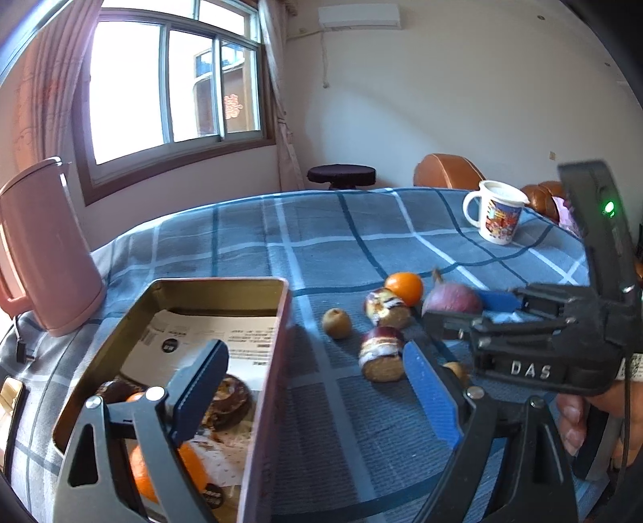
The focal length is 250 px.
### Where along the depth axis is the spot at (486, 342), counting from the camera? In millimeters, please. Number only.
91

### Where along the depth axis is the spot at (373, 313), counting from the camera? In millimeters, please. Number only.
203

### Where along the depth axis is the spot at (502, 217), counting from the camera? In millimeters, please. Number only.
318

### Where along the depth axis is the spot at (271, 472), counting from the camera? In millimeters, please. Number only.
100

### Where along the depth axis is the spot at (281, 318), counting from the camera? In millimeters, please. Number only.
166

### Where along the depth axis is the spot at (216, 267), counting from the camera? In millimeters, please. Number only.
303

